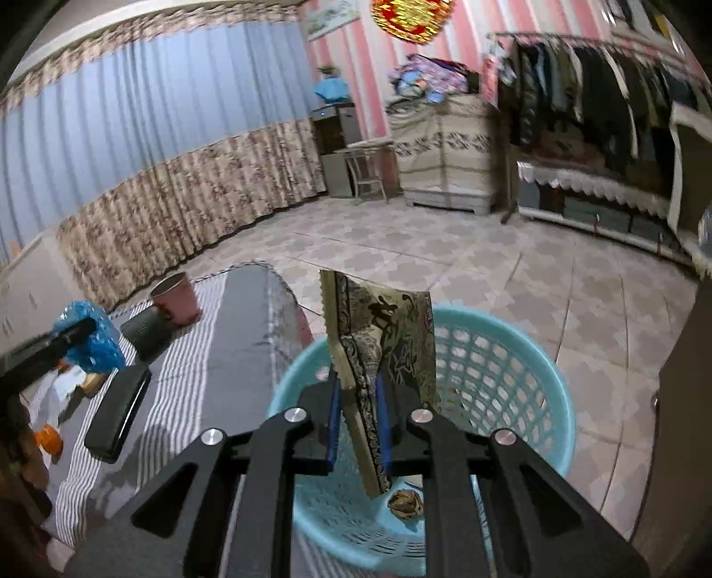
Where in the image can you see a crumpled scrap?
(405, 505)

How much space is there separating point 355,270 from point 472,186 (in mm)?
1060

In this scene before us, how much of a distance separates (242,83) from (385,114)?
4.842 ft

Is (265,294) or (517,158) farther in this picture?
(517,158)

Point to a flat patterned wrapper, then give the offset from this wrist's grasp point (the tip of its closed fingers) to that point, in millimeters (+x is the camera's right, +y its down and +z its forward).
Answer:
(382,351), offset (9, -12, -18)

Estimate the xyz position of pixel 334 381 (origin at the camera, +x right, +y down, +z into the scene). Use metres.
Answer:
(-0.008, 0.032, 0.095)

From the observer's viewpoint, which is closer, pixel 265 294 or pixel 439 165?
pixel 265 294

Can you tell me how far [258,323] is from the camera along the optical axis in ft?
1.17

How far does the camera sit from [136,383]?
260 millimetres

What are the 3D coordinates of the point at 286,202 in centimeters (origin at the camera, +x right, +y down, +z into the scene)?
(-76.3, -96.0, 279.2)

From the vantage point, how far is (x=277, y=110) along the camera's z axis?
2307mm

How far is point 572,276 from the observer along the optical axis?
3.328 feet

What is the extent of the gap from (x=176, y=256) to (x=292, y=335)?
233.9 cm

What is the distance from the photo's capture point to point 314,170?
2853 millimetres

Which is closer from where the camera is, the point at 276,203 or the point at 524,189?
the point at 524,189

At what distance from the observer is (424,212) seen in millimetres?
2001

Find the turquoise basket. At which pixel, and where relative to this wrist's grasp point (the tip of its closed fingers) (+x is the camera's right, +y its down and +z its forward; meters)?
[511,355], offset (0.146, 0.025, 0.099)

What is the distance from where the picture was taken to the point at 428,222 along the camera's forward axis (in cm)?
182.1

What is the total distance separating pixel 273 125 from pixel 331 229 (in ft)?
4.75

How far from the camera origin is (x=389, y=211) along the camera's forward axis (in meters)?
2.16
